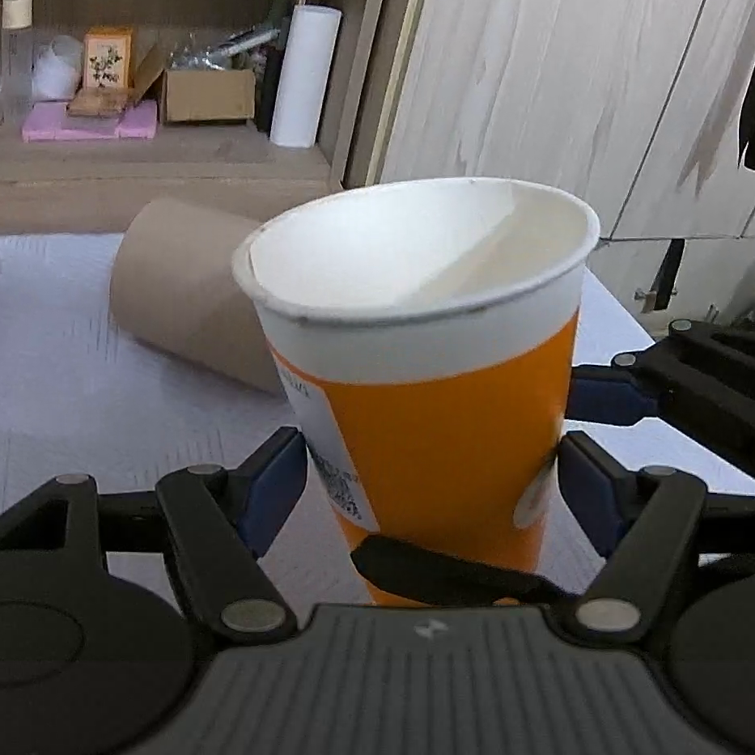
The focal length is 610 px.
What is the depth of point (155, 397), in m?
0.269
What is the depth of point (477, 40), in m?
0.599
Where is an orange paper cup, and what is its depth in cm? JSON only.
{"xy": [421, 448], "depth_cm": 11.4}
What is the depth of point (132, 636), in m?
0.053
